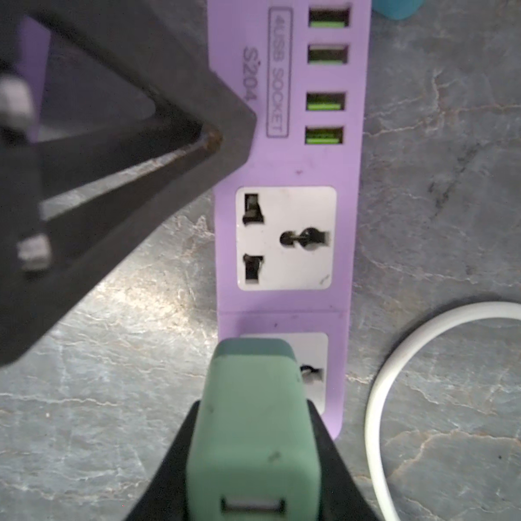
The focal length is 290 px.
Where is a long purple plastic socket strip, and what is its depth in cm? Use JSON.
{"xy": [285, 161], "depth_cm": 9.5}
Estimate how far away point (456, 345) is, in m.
0.15
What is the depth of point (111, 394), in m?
0.14
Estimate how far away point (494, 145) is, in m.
0.13
